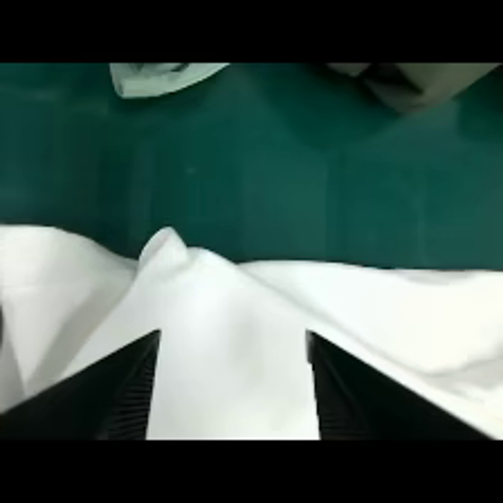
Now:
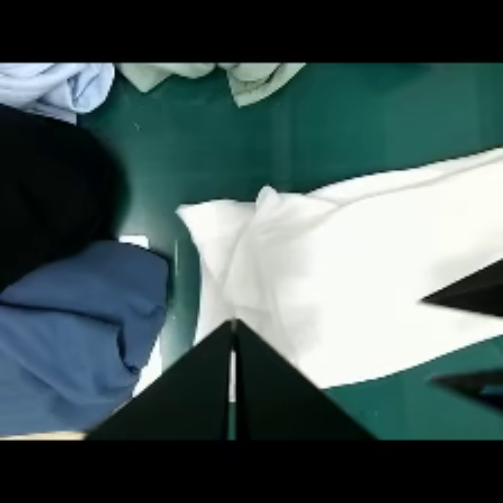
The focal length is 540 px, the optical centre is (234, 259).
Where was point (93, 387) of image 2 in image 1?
out of view
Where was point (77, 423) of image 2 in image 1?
out of view
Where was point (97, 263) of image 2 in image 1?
out of view
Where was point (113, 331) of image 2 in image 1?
out of view
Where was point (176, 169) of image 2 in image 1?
out of view
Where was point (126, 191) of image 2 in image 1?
out of view
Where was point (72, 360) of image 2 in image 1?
out of view
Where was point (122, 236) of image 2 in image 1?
out of view
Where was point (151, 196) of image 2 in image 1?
out of view
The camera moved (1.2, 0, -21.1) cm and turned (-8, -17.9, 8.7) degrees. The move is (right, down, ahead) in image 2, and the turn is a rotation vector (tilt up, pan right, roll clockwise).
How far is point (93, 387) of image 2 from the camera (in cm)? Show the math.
Same point in image 1: out of view, so can't triangulate
Depth by eye ≈ 44.9 cm
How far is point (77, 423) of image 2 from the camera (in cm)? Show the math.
Same point in image 1: out of view, so can't triangulate
Depth by eye ≈ 46.6 cm
